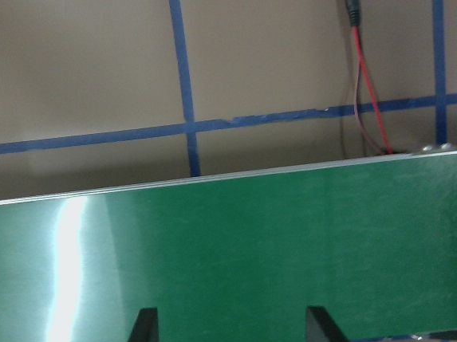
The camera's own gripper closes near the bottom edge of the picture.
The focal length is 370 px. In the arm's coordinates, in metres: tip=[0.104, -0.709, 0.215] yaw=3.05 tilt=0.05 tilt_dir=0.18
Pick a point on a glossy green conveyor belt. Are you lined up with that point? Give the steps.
Glossy green conveyor belt: pixel (230, 255)
Spot straight below the gripper: (226, 244)
Offset right in the picture ≈ 0.004 m
Offset up in the picture ≈ -0.009 m
Picture right, in the arm's axes = (cos(yaw), sin(yaw)) = (cos(3.05), sin(3.05)) = (-0.996, 0.091)
Picture up, in the arm's axes = (-sin(yaw), cos(yaw)) = (-0.091, -0.996)
Move = offset right × picture right + offset up × picture up = 0.004 × (-0.996, 0.091) + (-0.009) × (-0.091, -0.996) = (-0.003, 0.009) m
Goal = tip + move = (0.104, -0.709) + (-0.003, 0.009) = (0.101, -0.700) m
Length of the move = √((-0.003)² + 0.009²) = 0.009 m
Lined up (within 0.02 m)? 0.009 < 0.02, so yes
